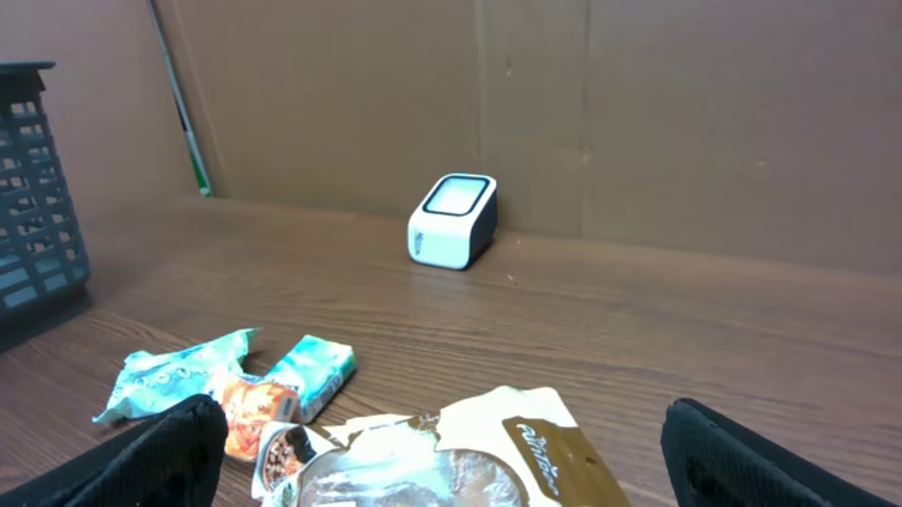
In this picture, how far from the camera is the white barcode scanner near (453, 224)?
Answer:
roughly 561 mm
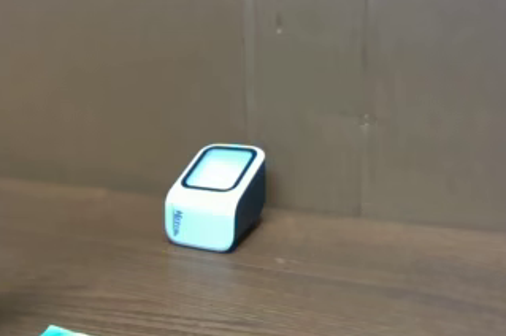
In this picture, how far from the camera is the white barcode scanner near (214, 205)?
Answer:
roughly 558 mm
